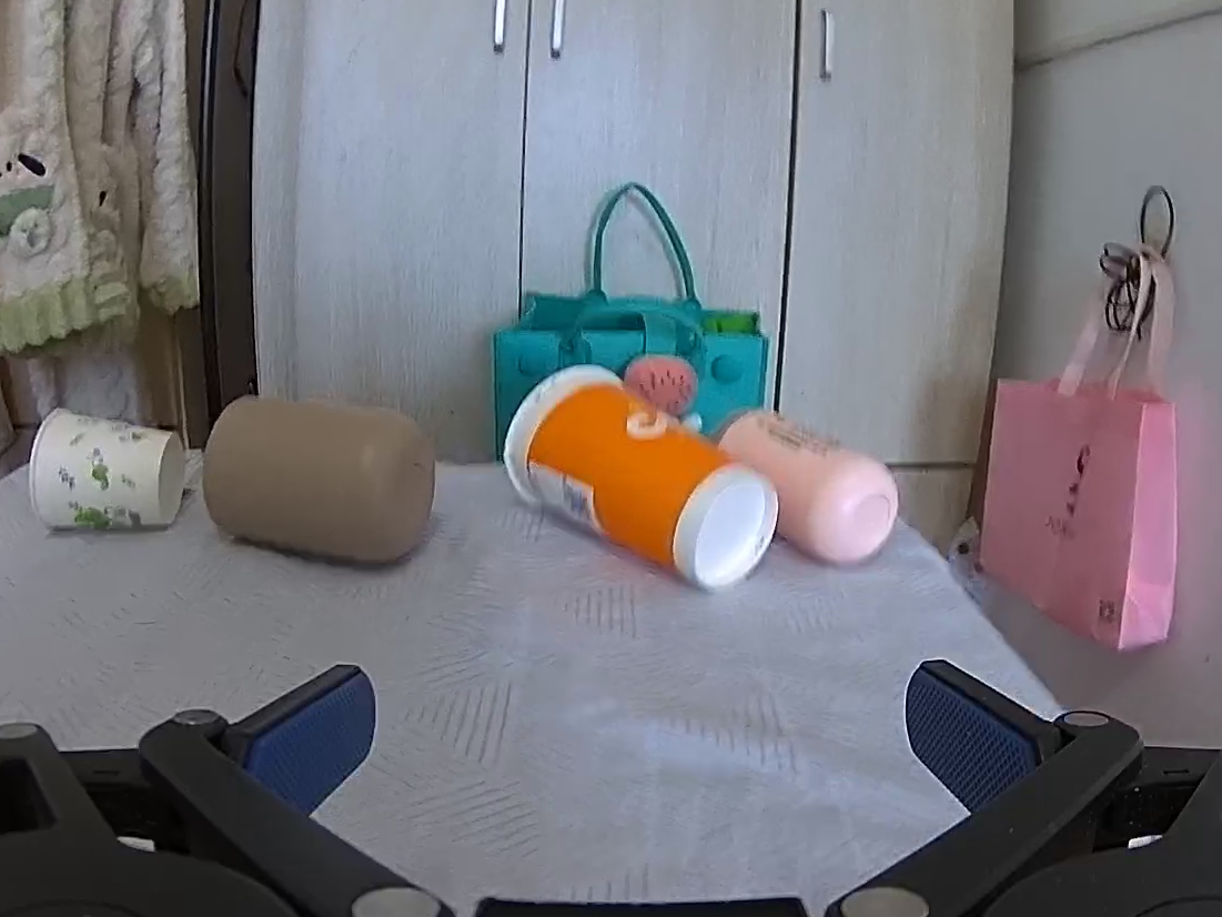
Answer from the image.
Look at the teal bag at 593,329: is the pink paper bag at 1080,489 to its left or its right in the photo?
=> right
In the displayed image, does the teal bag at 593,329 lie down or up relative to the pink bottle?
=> up
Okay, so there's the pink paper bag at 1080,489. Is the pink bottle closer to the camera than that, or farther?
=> closer
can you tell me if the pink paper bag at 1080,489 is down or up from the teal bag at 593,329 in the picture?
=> down
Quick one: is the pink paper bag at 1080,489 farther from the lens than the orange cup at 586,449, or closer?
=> farther
